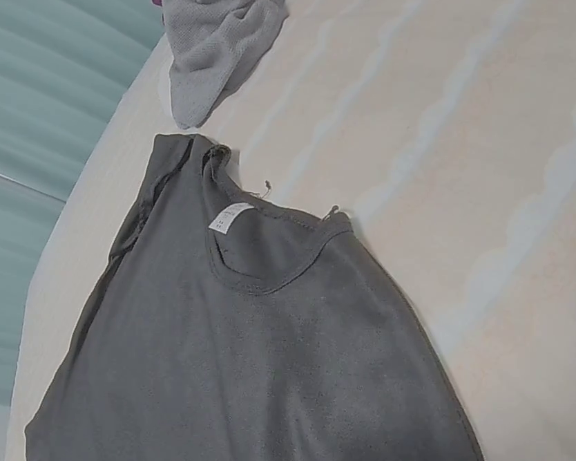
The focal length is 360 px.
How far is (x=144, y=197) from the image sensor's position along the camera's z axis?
0.390 meters

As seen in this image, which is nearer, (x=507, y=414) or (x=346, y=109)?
(x=507, y=414)

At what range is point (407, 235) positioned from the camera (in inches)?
6.75

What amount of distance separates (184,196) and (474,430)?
319mm

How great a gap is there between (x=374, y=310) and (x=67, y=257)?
2.748ft

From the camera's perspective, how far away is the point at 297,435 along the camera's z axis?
15.1cm

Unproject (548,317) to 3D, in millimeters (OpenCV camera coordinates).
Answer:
(95, 25, 112)

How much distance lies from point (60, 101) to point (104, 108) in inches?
7.42

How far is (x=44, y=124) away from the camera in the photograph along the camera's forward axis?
1341 millimetres

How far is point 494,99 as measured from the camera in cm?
17.0

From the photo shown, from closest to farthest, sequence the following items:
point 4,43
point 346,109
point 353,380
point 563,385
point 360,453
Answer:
point 563,385, point 360,453, point 353,380, point 346,109, point 4,43

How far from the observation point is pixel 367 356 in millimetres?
147

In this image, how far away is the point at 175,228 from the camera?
343mm

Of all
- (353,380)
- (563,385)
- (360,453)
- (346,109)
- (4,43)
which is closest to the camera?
(563,385)

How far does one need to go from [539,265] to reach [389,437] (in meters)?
0.088

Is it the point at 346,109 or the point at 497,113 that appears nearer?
the point at 497,113

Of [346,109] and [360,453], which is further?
[346,109]

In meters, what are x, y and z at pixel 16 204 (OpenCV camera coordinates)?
(-1.237, -0.194, 1.423)

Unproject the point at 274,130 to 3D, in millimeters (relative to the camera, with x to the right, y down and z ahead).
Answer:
(-10, -81, 299)

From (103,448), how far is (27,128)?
153.6 centimetres

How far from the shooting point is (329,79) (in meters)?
0.278

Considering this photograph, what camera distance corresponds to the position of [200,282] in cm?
27.0

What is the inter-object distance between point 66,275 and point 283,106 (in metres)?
0.645
